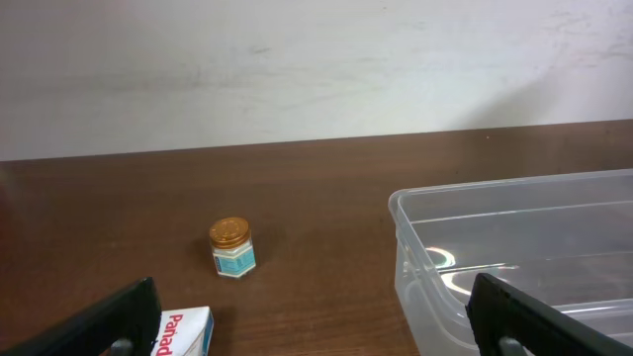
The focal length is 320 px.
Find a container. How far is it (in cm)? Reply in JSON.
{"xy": [229, 231], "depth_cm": 30.9}
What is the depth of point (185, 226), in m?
0.40
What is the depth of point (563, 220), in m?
0.30
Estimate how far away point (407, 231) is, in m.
0.23
